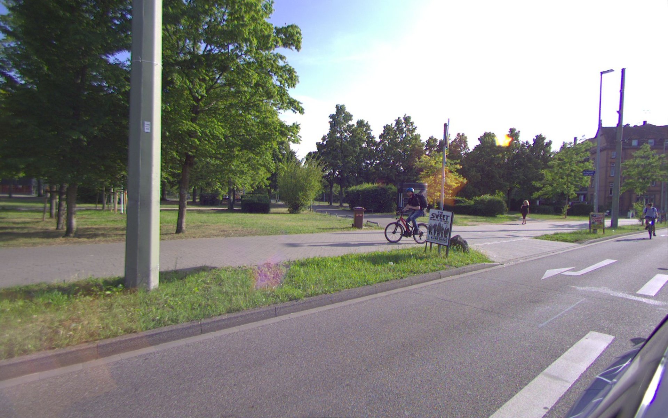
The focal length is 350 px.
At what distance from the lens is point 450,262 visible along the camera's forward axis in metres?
8.22

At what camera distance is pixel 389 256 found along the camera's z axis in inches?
329

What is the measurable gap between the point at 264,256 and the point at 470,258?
5.21 metres

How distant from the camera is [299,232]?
12.2m

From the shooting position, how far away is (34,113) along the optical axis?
359 inches

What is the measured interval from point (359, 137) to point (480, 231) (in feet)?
115

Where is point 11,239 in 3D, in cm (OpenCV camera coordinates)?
(-784, 81, 851)

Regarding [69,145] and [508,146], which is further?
[508,146]

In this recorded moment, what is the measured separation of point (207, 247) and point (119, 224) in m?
7.70

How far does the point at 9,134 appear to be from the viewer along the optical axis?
9.84m

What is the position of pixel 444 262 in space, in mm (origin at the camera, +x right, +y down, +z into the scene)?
(2672, 1291, 8038)

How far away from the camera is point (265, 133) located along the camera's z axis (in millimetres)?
11602

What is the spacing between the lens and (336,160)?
4420 cm

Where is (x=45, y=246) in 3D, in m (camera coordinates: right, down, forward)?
(-6.29, 0.88, 7.65)

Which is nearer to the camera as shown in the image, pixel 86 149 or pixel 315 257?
pixel 315 257

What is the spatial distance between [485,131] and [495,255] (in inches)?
2011

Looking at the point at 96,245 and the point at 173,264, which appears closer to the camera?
the point at 173,264

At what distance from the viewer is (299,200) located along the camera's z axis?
28098 millimetres

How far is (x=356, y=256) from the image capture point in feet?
25.9

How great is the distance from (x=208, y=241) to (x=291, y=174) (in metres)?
19.2

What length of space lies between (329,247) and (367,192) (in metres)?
23.1

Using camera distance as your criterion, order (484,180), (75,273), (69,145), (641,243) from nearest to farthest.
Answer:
1. (75,273)
2. (69,145)
3. (641,243)
4. (484,180)

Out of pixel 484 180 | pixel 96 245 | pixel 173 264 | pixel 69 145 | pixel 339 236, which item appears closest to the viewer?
pixel 173 264
